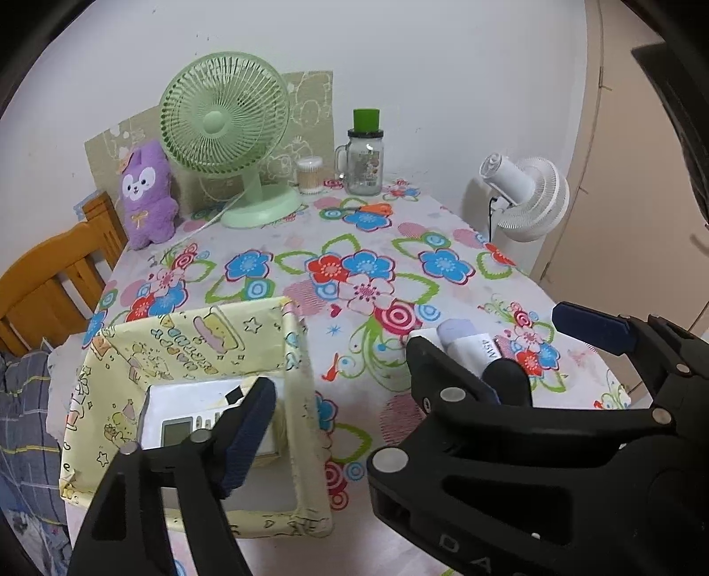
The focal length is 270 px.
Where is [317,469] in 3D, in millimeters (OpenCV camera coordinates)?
(-22, 86, 128)

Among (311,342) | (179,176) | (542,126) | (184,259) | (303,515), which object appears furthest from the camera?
(542,126)

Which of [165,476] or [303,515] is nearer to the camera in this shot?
[165,476]

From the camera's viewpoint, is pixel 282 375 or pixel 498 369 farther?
pixel 282 375

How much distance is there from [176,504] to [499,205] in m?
0.909

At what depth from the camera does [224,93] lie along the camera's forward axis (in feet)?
0.835

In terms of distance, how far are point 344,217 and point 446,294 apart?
24.5 cm

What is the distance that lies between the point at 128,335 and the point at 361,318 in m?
0.241

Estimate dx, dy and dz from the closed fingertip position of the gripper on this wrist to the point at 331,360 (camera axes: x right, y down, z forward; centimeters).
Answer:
(-2.5, 1.6, 13.6)

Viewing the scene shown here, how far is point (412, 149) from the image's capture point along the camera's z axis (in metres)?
0.639

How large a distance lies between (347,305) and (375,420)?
142 millimetres

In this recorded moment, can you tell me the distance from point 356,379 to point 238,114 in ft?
1.247

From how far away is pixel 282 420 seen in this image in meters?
0.197

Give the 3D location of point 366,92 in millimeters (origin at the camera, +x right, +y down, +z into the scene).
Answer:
(21, -510, 489)

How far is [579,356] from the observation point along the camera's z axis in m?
0.259

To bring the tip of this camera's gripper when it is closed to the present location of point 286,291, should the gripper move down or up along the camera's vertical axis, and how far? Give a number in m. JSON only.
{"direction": "up", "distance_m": 0.058}

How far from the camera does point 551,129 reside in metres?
0.680

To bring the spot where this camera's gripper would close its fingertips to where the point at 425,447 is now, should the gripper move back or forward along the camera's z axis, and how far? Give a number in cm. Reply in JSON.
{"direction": "back", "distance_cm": 7.3}

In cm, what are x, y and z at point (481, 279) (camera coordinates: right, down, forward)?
(17.5, -4.3, 35.5)

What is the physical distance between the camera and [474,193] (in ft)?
2.665

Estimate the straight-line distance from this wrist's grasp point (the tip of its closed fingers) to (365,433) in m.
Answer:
0.111

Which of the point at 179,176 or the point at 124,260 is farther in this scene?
the point at 179,176

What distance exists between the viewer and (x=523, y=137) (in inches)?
27.17

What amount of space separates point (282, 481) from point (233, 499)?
0.154ft

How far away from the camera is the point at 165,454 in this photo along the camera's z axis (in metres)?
0.061

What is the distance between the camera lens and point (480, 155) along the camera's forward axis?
27.83 inches

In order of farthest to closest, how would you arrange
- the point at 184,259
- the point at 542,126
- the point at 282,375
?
the point at 542,126 > the point at 184,259 > the point at 282,375
